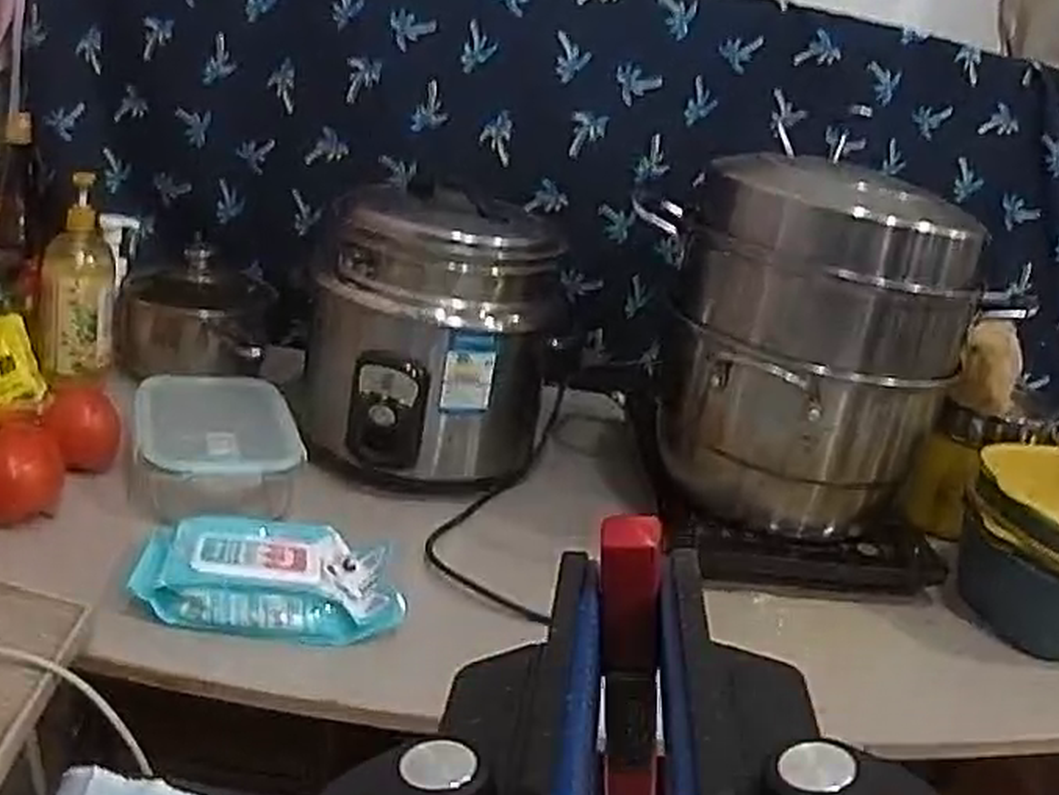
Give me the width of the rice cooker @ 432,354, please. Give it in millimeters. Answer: 222
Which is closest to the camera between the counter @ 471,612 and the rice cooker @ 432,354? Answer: counter
